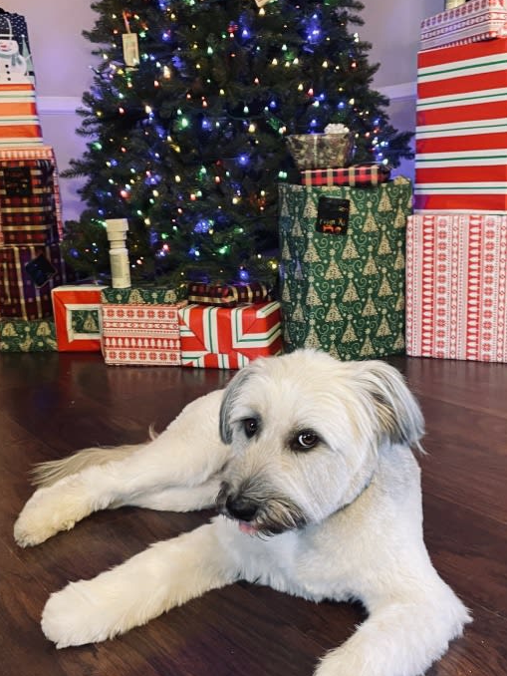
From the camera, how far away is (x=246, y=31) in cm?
298

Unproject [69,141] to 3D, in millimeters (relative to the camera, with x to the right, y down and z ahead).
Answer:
(-1050, -1120, 4261)

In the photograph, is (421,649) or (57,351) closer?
(421,649)

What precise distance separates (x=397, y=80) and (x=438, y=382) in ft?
6.64

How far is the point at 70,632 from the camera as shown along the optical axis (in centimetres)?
117

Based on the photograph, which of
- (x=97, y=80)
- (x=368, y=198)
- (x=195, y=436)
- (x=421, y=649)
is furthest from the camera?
(x=97, y=80)

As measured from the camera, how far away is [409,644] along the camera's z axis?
3.42 ft

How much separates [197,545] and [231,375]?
4.88ft

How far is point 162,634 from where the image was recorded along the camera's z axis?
1.21 metres

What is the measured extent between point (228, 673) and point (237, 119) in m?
2.39

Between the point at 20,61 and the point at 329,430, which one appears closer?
the point at 329,430

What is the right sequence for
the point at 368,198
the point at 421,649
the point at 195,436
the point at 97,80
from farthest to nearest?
1. the point at 97,80
2. the point at 368,198
3. the point at 195,436
4. the point at 421,649

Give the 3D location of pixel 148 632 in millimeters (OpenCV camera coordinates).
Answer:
(-170, 478, 1213)

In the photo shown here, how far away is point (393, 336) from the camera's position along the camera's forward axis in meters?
2.94

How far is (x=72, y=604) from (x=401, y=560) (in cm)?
53

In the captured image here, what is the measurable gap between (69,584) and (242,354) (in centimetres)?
162

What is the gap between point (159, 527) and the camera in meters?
1.57

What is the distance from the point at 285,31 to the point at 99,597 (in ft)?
8.11

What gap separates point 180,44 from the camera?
9.89 ft

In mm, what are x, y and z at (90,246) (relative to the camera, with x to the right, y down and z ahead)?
(-697, -388, 3190)

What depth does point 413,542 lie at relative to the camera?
3.86ft

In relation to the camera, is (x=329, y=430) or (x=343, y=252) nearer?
(x=329, y=430)

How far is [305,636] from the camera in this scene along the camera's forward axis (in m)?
1.20
